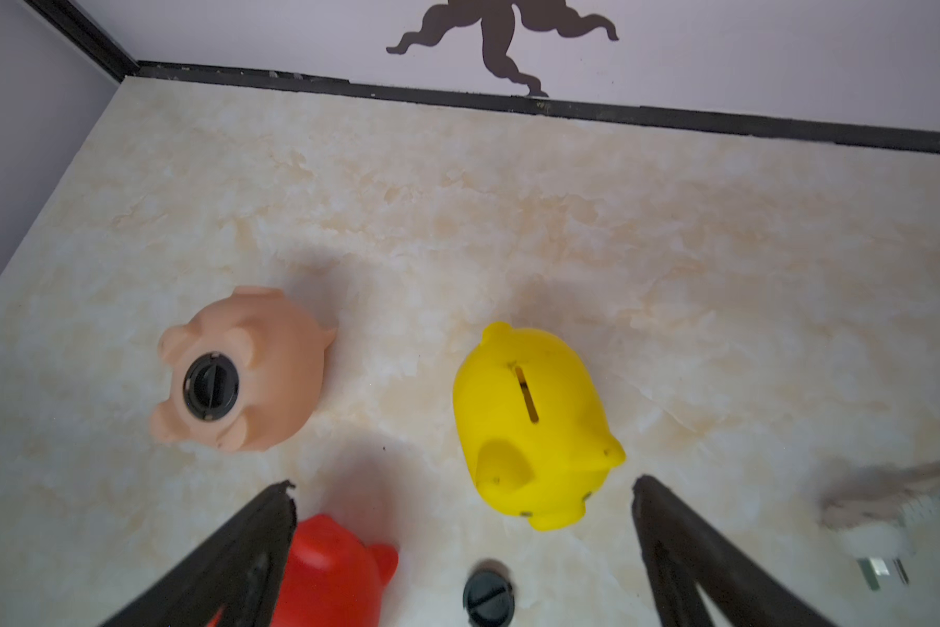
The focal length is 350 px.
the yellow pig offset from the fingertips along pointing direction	77 mm
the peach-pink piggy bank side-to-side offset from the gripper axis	146 mm left
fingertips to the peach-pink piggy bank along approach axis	132 mm
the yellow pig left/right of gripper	right
